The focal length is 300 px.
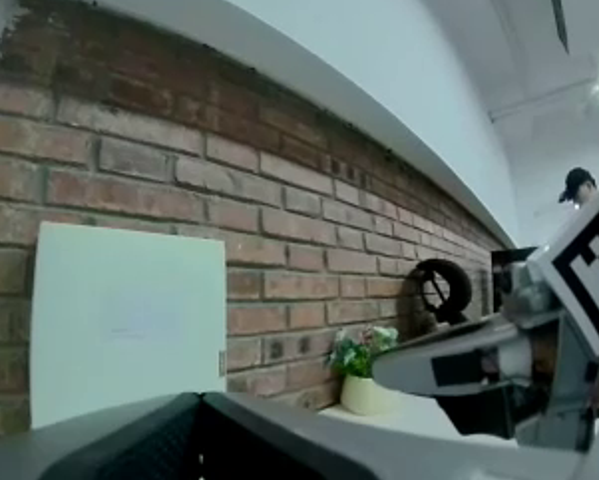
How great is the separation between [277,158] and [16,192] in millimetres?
470

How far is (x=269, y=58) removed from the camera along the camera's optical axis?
504 mm

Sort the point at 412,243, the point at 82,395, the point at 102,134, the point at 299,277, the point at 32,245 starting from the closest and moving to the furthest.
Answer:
the point at 82,395
the point at 32,245
the point at 102,134
the point at 299,277
the point at 412,243

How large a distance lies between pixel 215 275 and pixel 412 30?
1.330 m

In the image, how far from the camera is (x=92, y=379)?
0.241 meters

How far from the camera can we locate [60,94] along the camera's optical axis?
29.6 centimetres

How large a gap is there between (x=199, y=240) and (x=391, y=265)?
68.2cm

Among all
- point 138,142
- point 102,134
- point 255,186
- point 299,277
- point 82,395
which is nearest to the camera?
point 82,395

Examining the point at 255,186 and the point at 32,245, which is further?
the point at 255,186

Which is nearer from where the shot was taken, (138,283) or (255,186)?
(138,283)

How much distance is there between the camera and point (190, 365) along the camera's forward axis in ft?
1.087

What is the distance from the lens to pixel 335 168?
763 millimetres

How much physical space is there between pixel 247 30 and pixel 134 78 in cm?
19.8

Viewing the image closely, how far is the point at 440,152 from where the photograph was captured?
39.57 inches

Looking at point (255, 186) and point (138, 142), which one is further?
point (255, 186)

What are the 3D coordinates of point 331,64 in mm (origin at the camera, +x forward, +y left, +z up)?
(537, -74, 322)

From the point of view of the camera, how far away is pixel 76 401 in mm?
224

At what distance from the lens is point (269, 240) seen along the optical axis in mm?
557

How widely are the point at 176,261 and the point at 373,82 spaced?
0.598m

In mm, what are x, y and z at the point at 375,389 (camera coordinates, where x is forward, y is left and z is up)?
(613, -169, -303)

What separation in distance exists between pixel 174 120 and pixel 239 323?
0.350m

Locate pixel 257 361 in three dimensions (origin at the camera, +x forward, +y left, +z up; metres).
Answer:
(0.499, 0.064, -0.210)

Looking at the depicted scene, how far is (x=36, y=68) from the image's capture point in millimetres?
270
